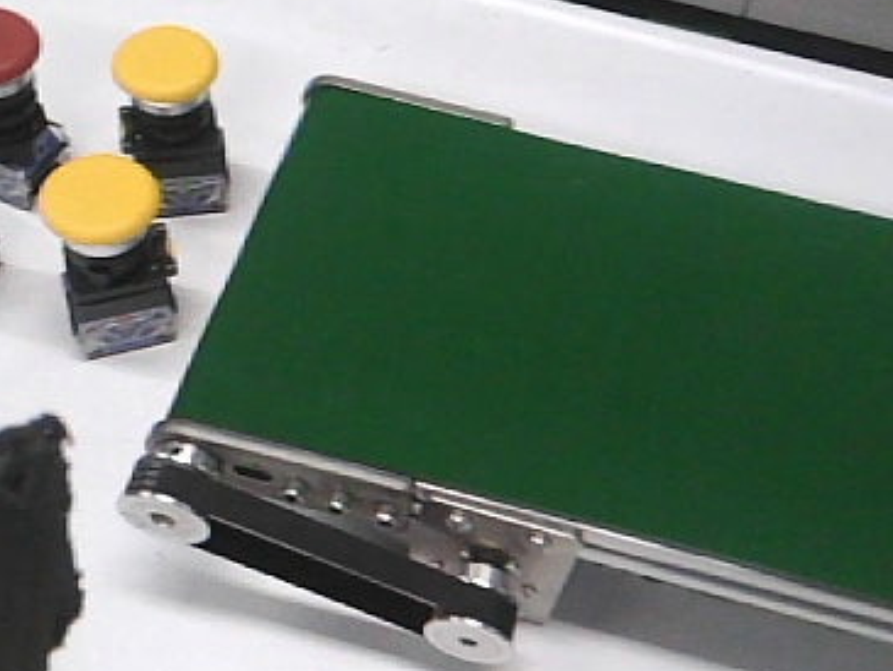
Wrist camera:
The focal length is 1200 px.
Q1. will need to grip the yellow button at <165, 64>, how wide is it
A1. 1.5 inches

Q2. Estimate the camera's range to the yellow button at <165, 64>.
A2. 17.3 inches

